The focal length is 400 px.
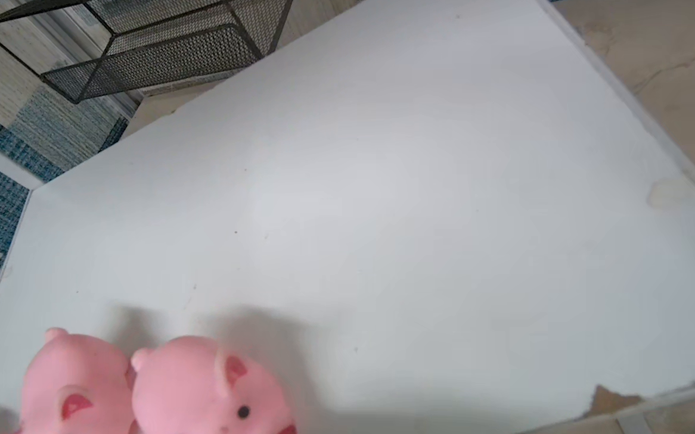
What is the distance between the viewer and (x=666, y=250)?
0.094m

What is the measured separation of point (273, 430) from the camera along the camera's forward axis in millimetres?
97

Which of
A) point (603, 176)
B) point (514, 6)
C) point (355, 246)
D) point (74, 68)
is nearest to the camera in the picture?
point (603, 176)

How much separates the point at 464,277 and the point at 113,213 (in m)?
0.178

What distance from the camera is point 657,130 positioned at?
4.38 inches

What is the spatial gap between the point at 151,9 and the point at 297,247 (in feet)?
1.816

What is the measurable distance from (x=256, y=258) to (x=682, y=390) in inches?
4.91

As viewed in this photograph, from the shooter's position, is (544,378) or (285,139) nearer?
(544,378)

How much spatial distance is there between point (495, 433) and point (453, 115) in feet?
0.321

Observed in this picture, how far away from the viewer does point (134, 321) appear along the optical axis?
0.517 feet

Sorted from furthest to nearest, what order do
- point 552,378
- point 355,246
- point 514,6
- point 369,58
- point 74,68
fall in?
point 74,68, point 369,58, point 514,6, point 355,246, point 552,378

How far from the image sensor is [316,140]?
16.9 centimetres

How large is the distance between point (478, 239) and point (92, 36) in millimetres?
693

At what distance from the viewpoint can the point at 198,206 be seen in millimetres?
179

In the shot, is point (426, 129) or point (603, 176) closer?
point (603, 176)

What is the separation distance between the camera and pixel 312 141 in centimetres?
17.0

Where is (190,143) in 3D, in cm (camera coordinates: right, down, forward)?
(-7.9, -3.4, 21.0)

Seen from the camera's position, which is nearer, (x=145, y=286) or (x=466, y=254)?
(x=466, y=254)

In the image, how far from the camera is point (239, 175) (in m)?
0.178

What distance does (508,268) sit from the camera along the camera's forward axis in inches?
4.23

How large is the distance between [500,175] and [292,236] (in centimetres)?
7.2

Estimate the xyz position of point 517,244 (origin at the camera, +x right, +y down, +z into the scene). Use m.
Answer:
(0.046, 0.007, 0.110)

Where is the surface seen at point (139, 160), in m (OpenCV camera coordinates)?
(-0.112, -0.028, 0.223)
